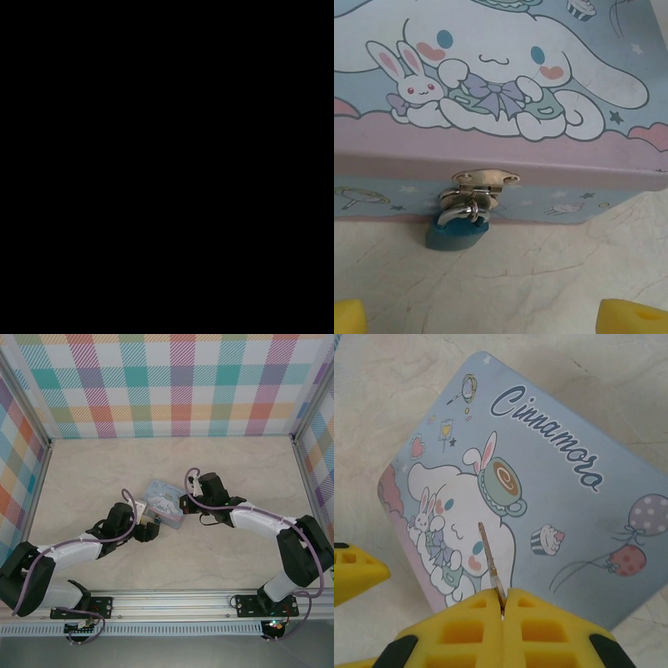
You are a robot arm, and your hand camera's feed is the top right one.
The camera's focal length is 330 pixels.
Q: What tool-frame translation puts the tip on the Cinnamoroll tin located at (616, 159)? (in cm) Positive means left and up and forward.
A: -4.7, 3.3, 3.8
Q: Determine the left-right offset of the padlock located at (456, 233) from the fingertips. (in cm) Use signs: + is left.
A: 1.0
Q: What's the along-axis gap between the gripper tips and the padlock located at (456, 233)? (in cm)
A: 4.6
